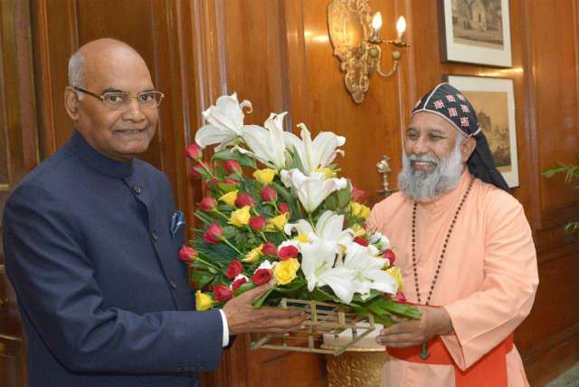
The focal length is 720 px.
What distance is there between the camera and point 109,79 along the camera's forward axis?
6.67ft

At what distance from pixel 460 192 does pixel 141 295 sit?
1.49 meters

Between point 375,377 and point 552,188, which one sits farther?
point 552,188

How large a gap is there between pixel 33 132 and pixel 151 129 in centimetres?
158

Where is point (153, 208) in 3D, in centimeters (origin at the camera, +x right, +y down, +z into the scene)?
(-43, 5, 229)

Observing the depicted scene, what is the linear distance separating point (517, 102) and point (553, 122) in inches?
27.5

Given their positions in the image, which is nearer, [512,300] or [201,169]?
[201,169]

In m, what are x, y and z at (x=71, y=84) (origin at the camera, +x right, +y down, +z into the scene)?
(-0.63, -0.31, 2.09)

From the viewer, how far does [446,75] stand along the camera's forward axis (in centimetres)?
504

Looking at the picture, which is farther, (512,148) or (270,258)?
(512,148)

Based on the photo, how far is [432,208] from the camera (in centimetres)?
305

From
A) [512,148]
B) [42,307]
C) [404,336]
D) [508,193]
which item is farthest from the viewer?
[512,148]

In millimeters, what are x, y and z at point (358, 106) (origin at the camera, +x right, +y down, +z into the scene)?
(408, -512, 4273)

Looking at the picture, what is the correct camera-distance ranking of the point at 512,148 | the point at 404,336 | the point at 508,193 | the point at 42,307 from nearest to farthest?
1. the point at 42,307
2. the point at 404,336
3. the point at 508,193
4. the point at 512,148

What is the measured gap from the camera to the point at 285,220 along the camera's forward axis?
1.98 metres

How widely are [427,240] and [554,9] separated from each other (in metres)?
4.45

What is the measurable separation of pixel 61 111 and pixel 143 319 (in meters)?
2.02

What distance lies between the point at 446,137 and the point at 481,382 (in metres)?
0.97

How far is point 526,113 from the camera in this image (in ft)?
19.9

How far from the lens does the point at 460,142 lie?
9.76ft

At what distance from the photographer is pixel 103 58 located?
2031 millimetres

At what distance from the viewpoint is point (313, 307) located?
77.1 inches

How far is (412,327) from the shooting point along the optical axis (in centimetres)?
247
